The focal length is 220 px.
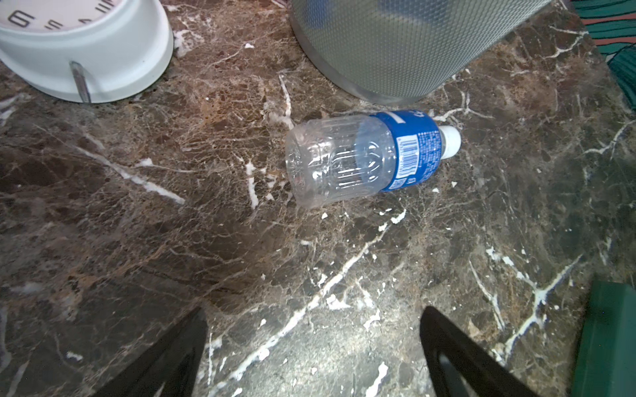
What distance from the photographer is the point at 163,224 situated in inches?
6.71

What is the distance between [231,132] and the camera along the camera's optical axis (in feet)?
0.66

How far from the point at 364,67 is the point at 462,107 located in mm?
167

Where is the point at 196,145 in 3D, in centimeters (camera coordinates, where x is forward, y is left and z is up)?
(19.0, 9.8, 3.6)

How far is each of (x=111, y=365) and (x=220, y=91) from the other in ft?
0.68

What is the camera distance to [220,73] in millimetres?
210

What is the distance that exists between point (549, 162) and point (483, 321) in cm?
23.8

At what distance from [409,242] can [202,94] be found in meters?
0.23

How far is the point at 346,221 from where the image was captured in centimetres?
21.0

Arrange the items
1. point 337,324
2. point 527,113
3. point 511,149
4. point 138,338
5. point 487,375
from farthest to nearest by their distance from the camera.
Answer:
point 527,113
point 511,149
point 337,324
point 138,338
point 487,375

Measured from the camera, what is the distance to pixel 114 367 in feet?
0.48

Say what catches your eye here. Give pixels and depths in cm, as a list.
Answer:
- white clock (86, 52): 14.4 cm
- bin (396, 45): 17.9 cm
- blue-labelled bottle (368, 154): 16.2 cm

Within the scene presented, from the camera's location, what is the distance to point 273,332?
6.83 inches

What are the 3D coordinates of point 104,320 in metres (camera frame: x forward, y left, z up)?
(0.149, 0.138, -0.081)

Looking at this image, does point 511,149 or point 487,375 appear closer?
point 487,375

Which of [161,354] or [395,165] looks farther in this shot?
[395,165]

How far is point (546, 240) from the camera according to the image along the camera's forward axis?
27.2 centimetres

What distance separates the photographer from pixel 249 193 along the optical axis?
0.19 meters
